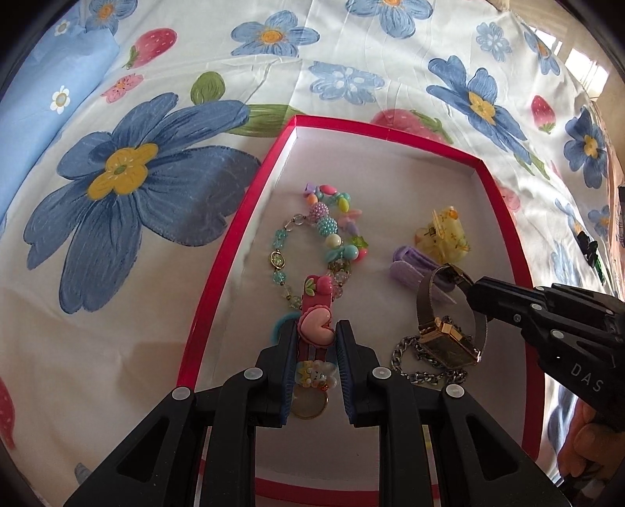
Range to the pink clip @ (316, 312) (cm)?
11.8 centimetres

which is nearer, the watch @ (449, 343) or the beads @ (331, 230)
the watch

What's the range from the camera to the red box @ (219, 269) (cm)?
12.3 centimetres

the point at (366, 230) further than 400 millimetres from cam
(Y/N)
N

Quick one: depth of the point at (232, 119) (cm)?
20.7 centimetres

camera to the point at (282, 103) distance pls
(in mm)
238 millimetres

